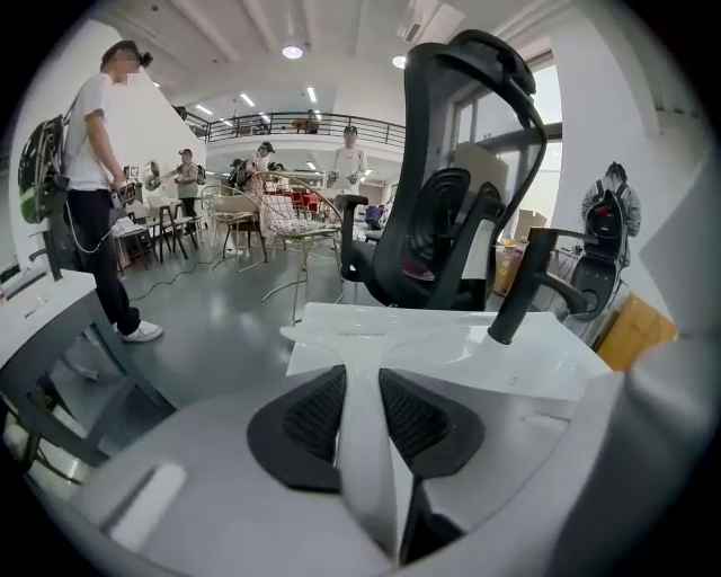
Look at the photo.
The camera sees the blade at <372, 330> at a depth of 19 centimeters.
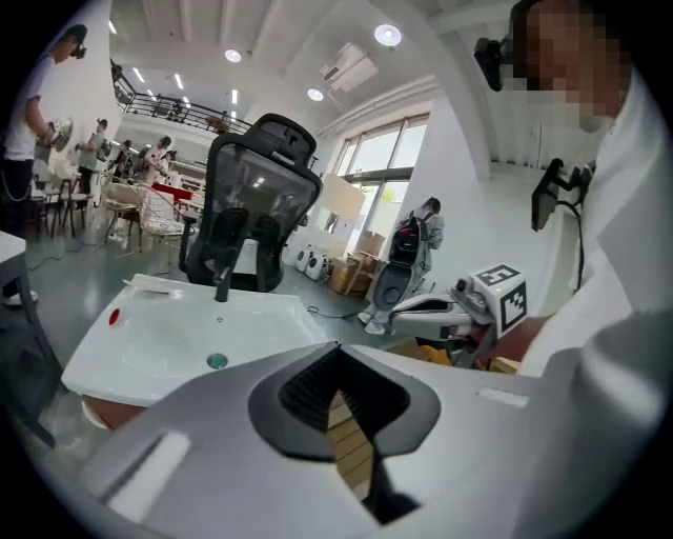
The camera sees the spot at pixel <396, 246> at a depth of 145 centimeters.
